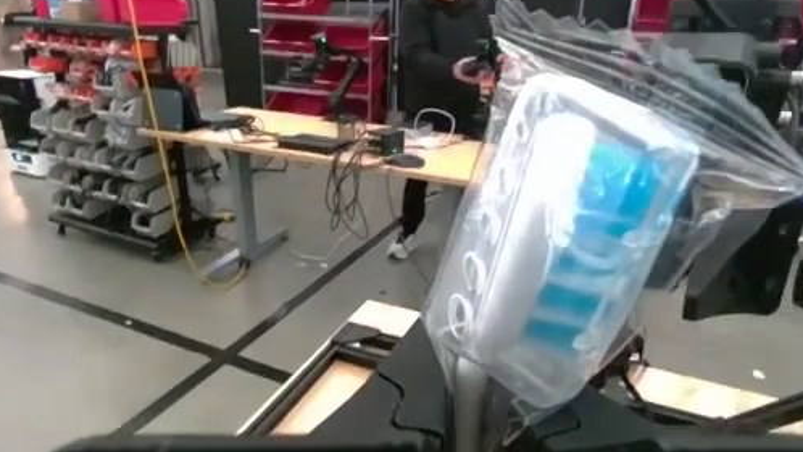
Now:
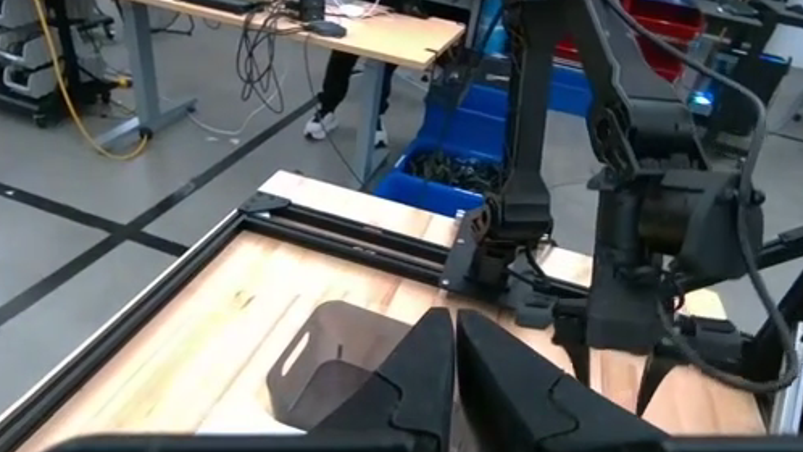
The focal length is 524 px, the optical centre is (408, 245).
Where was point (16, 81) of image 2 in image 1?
[141, 224]
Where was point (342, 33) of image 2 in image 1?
[420, 163]
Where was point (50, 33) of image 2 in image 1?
[171, 181]
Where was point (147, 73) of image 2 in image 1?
[248, 210]
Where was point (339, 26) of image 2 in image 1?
[417, 158]
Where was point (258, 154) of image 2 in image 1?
[346, 276]
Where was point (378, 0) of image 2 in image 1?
[452, 130]
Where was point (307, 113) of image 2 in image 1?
[389, 235]
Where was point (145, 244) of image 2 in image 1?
[242, 368]
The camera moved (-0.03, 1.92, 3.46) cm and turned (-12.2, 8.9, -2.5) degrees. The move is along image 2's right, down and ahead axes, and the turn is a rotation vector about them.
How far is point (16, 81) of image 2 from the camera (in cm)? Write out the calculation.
Match in image 1: (141, 224)
Lens distortion: small
With the camera's turn undone = (141, 224) rotated by (12.2, -8.9, 2.5) degrees = (20, 86)
Shift in y = 86 - 81 = 5 px, too small to triangulate
Depth ≈ 252.1 cm
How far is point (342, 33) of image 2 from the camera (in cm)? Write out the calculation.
Match in image 1: (420, 163)
Lens distortion: small
With the camera's turn undone = (420, 163) rotated by (12.2, -8.9, 2.5) degrees = (343, 40)
Shift in y = 40 - 33 = 7 px, too small to triangulate
Depth ≈ 194.0 cm
